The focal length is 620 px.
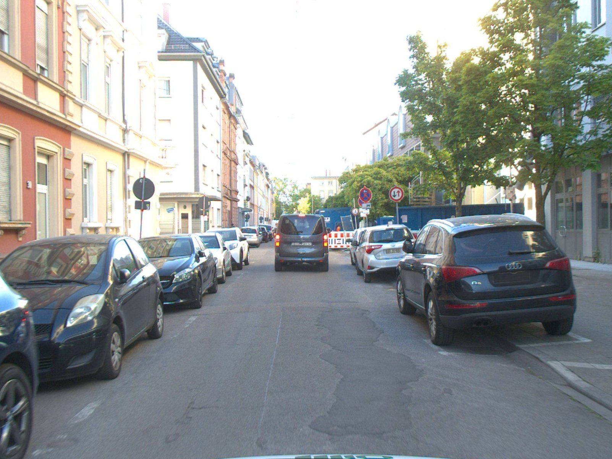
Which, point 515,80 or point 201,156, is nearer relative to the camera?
point 515,80

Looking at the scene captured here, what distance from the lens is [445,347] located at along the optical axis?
8.35 meters

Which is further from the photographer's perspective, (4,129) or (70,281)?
(4,129)

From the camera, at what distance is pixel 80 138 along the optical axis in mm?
18483

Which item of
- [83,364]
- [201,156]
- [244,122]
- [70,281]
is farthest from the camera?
[244,122]

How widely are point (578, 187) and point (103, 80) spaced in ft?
57.1

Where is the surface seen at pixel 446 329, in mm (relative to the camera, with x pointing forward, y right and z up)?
(8179, 1868, -1262)

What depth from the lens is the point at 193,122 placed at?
138 ft

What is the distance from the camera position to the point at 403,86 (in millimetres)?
22718

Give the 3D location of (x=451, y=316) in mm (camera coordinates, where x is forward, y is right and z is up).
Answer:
(8016, 1892, -1083)

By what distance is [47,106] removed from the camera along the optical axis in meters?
16.0

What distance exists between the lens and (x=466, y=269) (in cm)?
781

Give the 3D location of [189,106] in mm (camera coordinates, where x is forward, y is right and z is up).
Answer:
(42123, -7953, 7983)

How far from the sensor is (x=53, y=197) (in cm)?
1675

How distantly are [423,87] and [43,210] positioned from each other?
13.9m

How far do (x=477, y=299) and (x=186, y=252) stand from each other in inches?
273

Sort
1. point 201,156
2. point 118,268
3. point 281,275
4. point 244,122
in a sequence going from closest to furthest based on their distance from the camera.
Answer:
point 118,268 < point 281,275 < point 201,156 < point 244,122

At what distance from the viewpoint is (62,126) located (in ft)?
55.5

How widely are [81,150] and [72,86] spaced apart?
6.14 ft

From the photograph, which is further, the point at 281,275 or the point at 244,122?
the point at 244,122

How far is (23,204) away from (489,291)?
37.0ft

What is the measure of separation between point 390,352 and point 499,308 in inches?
57.2

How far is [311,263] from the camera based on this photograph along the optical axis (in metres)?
21.2
